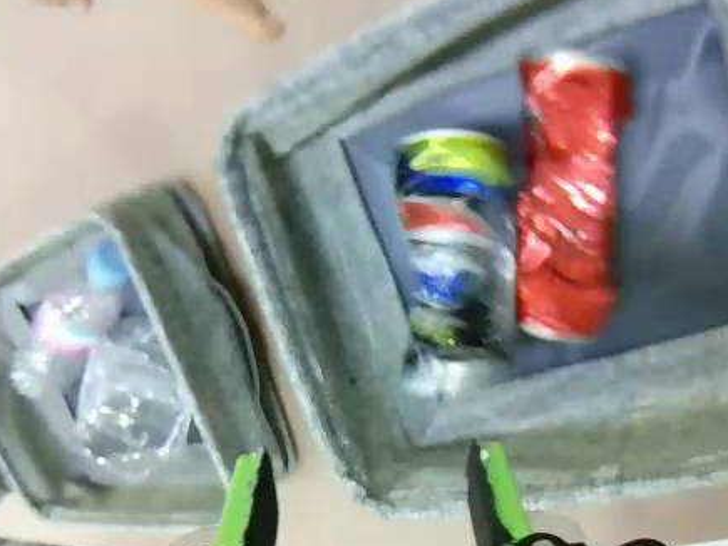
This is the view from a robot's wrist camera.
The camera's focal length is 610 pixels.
### quick q: the spot at pixel x=394, y=402 under 0.17 m from the cam?
no

### How much distance separates the camera from the spot at pixel x=610, y=257? Answer in a sentence.
In camera coordinates, the spot at pixel x=610, y=257 has a depth of 0.269 m.

### Straight-line distance, the spot at pixel x=323, y=22 to the spot at pixel x=89, y=141? Answer in a sentence.
The real-world distance between the spot at pixel x=323, y=22 and the spot at pixel x=89, y=141 is approximately 0.213 m.

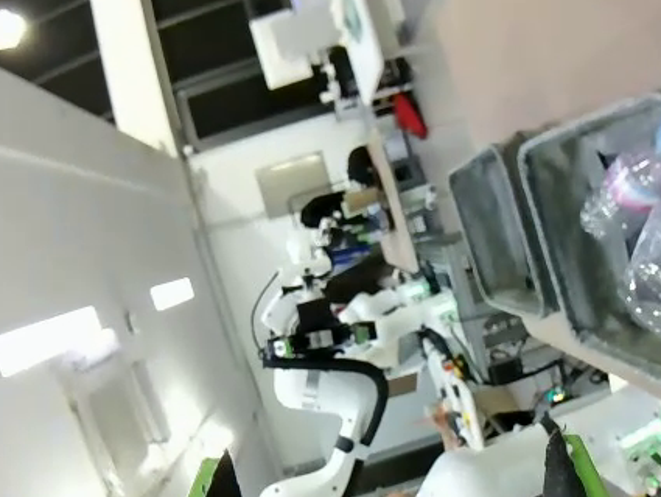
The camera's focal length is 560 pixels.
### quick q: the spot at pixel x=50, y=44 under 2 m from the cam?
no

### How much distance separates the camera from the spot at pixel x=27, y=229? Answer in a sentence.
In camera coordinates, the spot at pixel x=27, y=229 has a depth of 2.683 m.

### Straight-line distance, the spot at pixel x=244, y=117 to the spot at pixel x=582, y=45? Answer in a sentence.
The real-world distance between the spot at pixel x=244, y=117 and the spot at pixel x=582, y=45 is approximately 5.459 m.

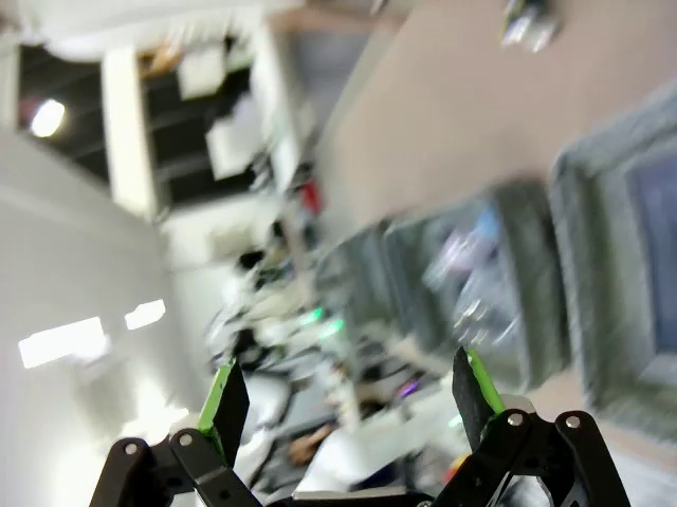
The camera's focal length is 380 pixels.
### quick q: the spot at pixel x=346, y=168 under 2 m from the cam?
yes

### How much distance separates the camera from the spot at pixel x=93, y=157? Answer in a sentence.
In camera coordinates, the spot at pixel x=93, y=157 has a depth of 4.728 m.

### Straight-line distance, the spot at pixel x=131, y=263 to the spot at pixel x=84, y=424? Answer in a sentence.
The real-world distance between the spot at pixel x=131, y=263 and the spot at pixel x=84, y=424 is approximately 2.392 m.

